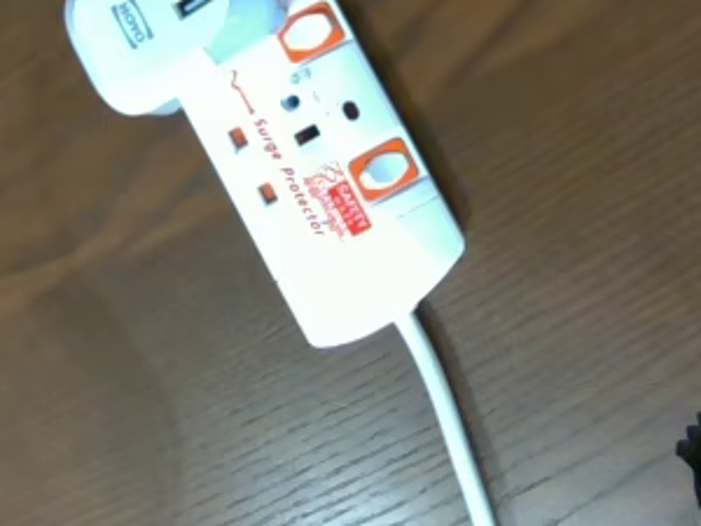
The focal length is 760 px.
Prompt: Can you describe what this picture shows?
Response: A white surge protector with two orange-framed switches and a white plug-in adapter at one end lies on a brown wood-grain surface, with its white cord running toward the bottom of the picture.

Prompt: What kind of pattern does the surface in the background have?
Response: It has a brown wood grain with darker and lighter streaks.

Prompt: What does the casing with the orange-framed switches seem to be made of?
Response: Hard white plastic

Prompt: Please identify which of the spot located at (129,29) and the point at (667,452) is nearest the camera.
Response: spot located at (129,29)

